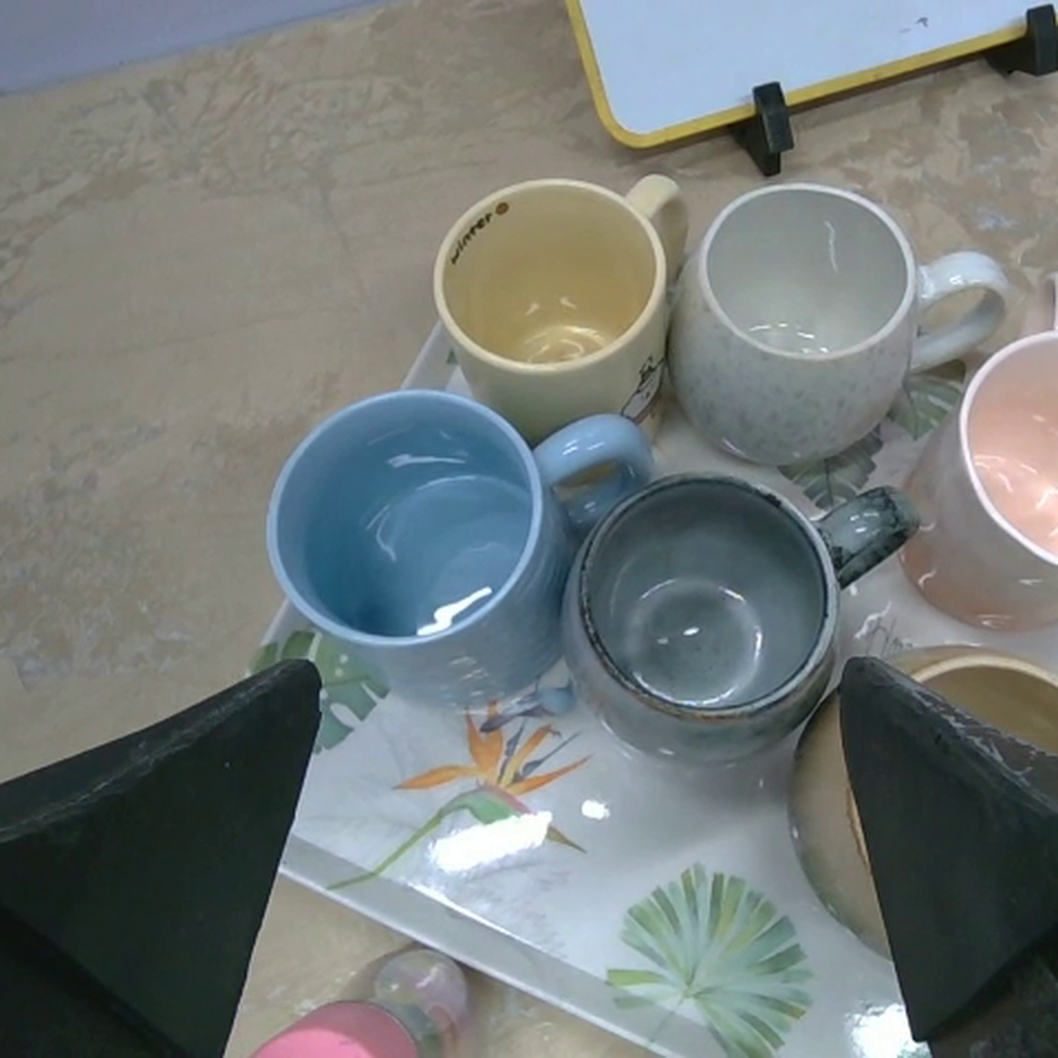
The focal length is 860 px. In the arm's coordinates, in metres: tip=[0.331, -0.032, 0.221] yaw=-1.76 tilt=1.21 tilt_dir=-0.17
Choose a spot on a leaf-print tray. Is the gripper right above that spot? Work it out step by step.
Leaf-print tray: at (616, 882)
Spot straight below the gripper: (618, 787)
Offset right in the picture ≈ 0.000 m
Offset up in the picture ≈ -0.035 m
Picture right, in the arm's axes = (cos(yaw), sin(yaw)) = (cos(-1.76), sin(-1.76)) = (-0.188, -0.982)
Picture up, in the arm's axes = (-sin(yaw), cos(yaw)) = (0.982, -0.188)
Move = offset right * picture right + offset up * picture up = 0.000 * (-0.188, -0.982) + (-0.035) * (0.982, -0.188) = (-0.034, 0.007) m
New position = tip + move = (0.331, -0.032) + (-0.034, 0.007) = (0.297, -0.025) m
Length of the move = sqrt((-0.034)^2 + 0.007^2) = 0.035 m
Lined up (within 0.02 m)? 0.035 >= 0.02, so no
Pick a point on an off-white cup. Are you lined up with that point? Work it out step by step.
Off-white cup: at (556, 270)
Spot straight below the gripper: (618, 787)
Offset right in the picture ≈ -0.022 m
Offset up in the picture ≈ 0.189 m
Picture right, in the arm's axes = (cos(yaw), sin(yaw)) = (cos(-1.76), sin(-1.76)) = (-0.188, -0.982)
Picture up, in the arm's axes = (-sin(yaw), cos(yaw)) = (0.982, -0.188)
Move = offset right * picture right + offset up * picture up = -0.022 * (-0.188, -0.982) + 0.189 * (0.982, -0.188) = (0.190, -0.014) m
New position = tip + move = (0.331, -0.032) + (0.190, -0.014) = (0.521, -0.046) m
Length of the move = sqrt(0.190^2 + (-0.014)^2) = 0.191 m
Lined up (within 0.02 m)? 0.191 >= 0.02, so no
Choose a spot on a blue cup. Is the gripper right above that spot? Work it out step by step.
Blue cup: at (419, 534)
Spot straight below the gripper: (618, 787)
Offset right in the picture ≈ -0.081 m
Offset up in the picture ≈ 0.099 m
Picture right, in the arm's axes = (cos(yaw), sin(yaw)) = (cos(-1.76), sin(-1.76)) = (-0.188, -0.982)
Picture up, in the arm's axes = (-sin(yaw), cos(yaw)) = (0.982, -0.188)
Move = offset right * picture right + offset up * picture up = -0.081 * (-0.188, -0.982) + 0.099 * (0.982, -0.188) = (0.112, 0.061) m
New position = tip + move = (0.331, -0.032) + (0.112, 0.061) = (0.443, 0.029) m
Length of the move = sqrt(0.112^2 + 0.061^2) = 0.128 m
Lined up (within 0.02 m)? 0.128 >= 0.02, so no
